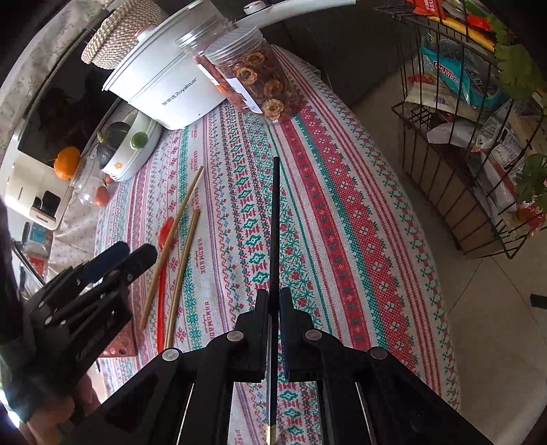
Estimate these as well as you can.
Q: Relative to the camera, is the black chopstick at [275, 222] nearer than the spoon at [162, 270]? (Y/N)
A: Y
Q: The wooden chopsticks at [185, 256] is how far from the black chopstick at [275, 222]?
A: 13.8 centimeters
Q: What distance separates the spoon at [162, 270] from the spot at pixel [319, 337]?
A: 23.0 centimeters
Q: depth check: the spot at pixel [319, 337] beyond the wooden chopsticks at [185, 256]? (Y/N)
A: N
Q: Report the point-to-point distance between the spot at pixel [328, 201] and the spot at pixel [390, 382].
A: 14.4 centimeters
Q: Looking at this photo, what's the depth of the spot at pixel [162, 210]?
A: 27.6 centimeters
